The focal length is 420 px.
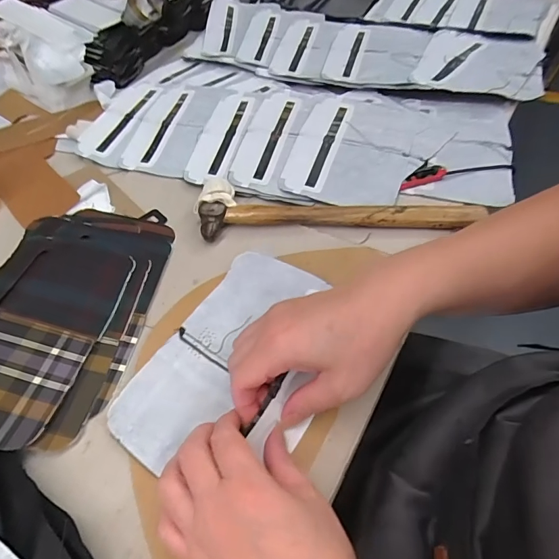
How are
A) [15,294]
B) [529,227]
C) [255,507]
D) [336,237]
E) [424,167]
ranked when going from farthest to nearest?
1. [424,167]
2. [336,237]
3. [15,294]
4. [529,227]
5. [255,507]

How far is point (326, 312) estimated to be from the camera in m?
0.27

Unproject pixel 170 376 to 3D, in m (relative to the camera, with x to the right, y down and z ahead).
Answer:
(-0.087, 0.076, 0.324)

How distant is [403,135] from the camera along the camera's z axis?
523mm

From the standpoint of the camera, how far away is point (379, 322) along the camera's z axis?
26.6cm

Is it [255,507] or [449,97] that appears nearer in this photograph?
[255,507]

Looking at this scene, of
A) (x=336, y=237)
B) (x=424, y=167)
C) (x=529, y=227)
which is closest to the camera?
(x=529, y=227)

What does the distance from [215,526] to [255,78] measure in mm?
579

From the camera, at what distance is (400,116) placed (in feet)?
1.81

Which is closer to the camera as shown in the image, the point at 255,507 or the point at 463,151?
the point at 255,507

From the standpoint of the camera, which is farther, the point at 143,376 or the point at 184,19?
the point at 184,19

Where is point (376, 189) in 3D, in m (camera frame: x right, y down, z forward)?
(0.105, -0.100, 0.471)

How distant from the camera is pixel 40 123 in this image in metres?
0.55

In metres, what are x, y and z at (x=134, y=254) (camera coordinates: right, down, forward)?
(-0.147, -0.026, 0.403)

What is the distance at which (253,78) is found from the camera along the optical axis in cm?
61.0

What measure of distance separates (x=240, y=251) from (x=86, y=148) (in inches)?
10.60

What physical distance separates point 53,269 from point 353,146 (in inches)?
14.27

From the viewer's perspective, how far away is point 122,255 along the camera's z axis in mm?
399

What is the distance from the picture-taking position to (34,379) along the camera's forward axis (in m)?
0.31

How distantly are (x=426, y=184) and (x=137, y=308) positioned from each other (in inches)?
13.16

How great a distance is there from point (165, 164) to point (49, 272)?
0.20 meters

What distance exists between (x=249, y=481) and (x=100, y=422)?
0.14m

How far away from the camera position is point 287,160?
0.48 m
